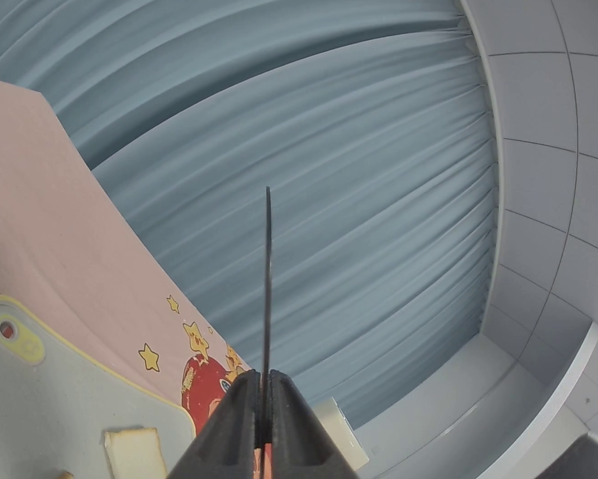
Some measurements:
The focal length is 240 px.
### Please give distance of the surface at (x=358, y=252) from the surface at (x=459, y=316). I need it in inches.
They're about 66.5 inches apart.

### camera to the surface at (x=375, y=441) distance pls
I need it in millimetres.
Estimated at 2055 millimetres.

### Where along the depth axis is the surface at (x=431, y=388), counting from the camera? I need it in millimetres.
Around 2302 millimetres.

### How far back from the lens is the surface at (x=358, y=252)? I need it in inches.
It's 49.8 inches away.

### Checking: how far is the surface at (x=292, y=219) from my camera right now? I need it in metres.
The camera is 1.051 metres from the surface at (x=292, y=219).

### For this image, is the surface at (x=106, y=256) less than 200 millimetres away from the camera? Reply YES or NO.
NO

